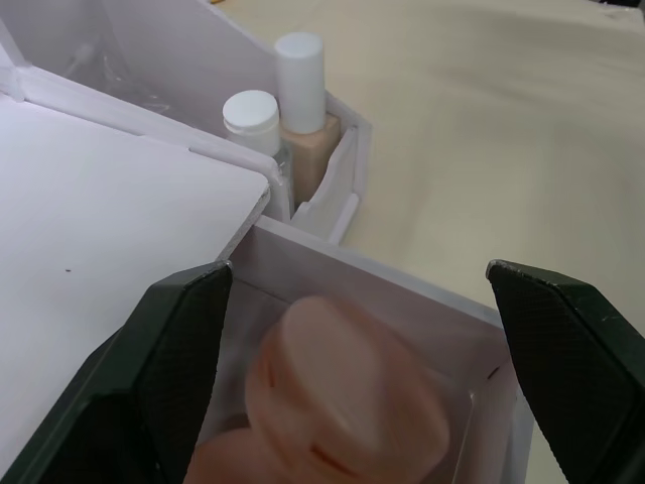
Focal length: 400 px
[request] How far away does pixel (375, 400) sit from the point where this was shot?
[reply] I'd estimate 4.1in.
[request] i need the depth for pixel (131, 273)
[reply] 4.3in from the camera.
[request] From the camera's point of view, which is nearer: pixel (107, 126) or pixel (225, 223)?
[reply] That would be pixel (225, 223).
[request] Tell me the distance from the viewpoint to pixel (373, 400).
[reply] It's about 4.1in away.
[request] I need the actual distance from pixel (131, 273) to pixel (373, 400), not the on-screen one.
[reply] Best guess: 2.9in.
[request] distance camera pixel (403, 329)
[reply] 5.1in.
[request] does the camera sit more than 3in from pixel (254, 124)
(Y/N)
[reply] Y
